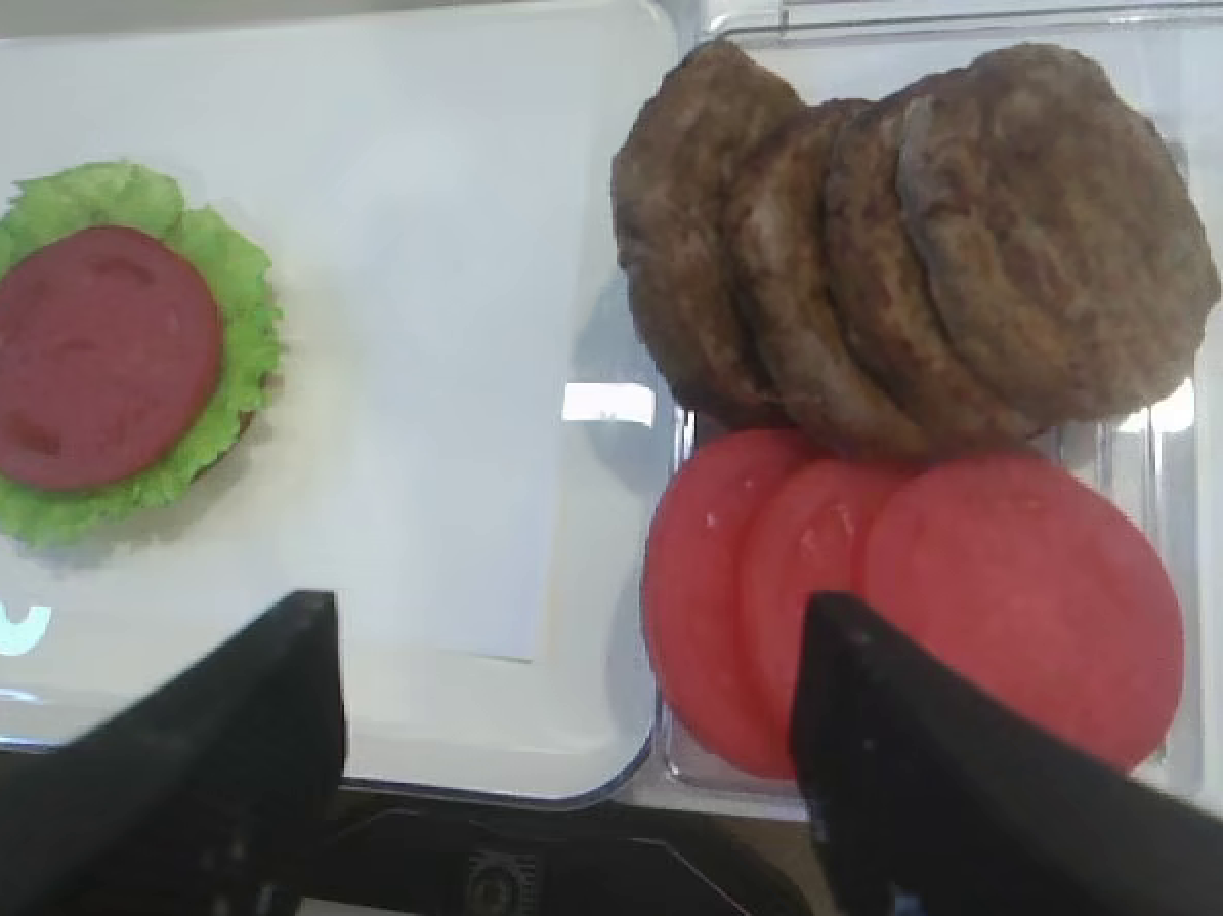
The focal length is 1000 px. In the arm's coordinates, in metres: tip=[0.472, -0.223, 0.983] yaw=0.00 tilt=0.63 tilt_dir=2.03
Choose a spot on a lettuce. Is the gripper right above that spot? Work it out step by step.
Lettuce: pixel (119, 193)
Going straight down, the gripper lands at: (708, 659)
Error right in the picture: about -0.183 m
Error up in the picture: about 0.139 m
Picture right, in the arm's axes = (cos(yaw), sin(yaw)) = (cos(0.00), sin(0.00)) = (1.000, 0.000)
Picture up, in the arm's axes = (-sin(yaw), cos(yaw)) = (0.000, 1.000)
Move = error right * picture right + error up * picture up = -0.183 * (1.000, 0.000) + 0.139 * (0.000, 1.000) = (-0.183, 0.139) m
New position = tip + move = (0.472, -0.223) + (-0.183, 0.139) = (0.289, -0.084) m
Length of the move = sqrt((-0.183)^2 + 0.139^2) = 0.230 m
Lined up (within 0.02 m)? 0.230 >= 0.02, so no
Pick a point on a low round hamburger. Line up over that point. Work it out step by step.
Low round hamburger: pixel (105, 359)
Going straight down, the gripper lands at: (708, 659)
Error right in the picture: about -0.179 m
Error up in the picture: about 0.084 m
Picture right, in the arm's axes = (cos(yaw), sin(yaw)) = (cos(0.00), sin(0.00)) = (1.000, 0.000)
Picture up, in the arm's axes = (-sin(yaw), cos(yaw)) = (0.000, 1.000)
Move = error right * picture right + error up * picture up = -0.179 * (1.000, 0.000) + 0.084 * (0.000, 1.000) = (-0.179, 0.084) m
New position = tip + move = (0.472, -0.223) + (-0.179, 0.084) = (0.293, -0.139) m
Length of the move = sqrt((-0.179)^2 + 0.084^2) = 0.198 m
Lined up before moving (within 0.02 m)? 0.198 >= 0.02, so no
